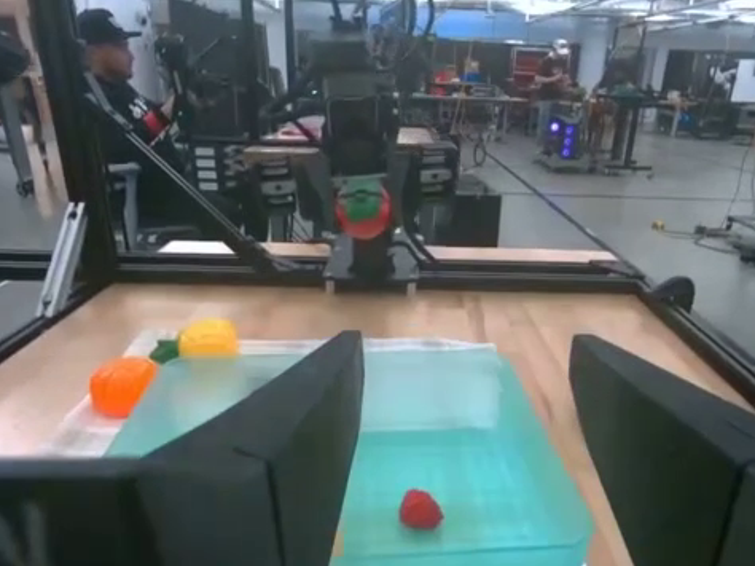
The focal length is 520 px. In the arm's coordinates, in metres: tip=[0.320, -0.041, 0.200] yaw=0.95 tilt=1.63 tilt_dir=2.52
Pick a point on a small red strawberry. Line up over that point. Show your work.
Small red strawberry: at (418, 507)
Going straight down, the gripper lands: below the picture
Offset right in the picture ≈ -0.003 m
Offset up in the picture ≈ 0.164 m
Picture right, in the arm's axes = (cos(yaw), sin(yaw)) = (cos(0.95), sin(0.95)) = (0.582, 0.813)
Picture up, in the arm's axes = (-sin(yaw), cos(yaw)) = (-0.813, 0.582)
Move = offset right × picture right + offset up × picture up = -0.003 × (0.582, 0.813) + 0.164 × (-0.813, 0.582) = (-0.135, 0.093) m
Goal = tip + move = (0.320, -0.041) + (-0.135, 0.093) = (0.185, 0.052) m
Distance to move = √((-0.135)² + 0.093²) = 0.164 m
Already lined up (within 0.02 m)? 0.164 ≥ 0.02, so no
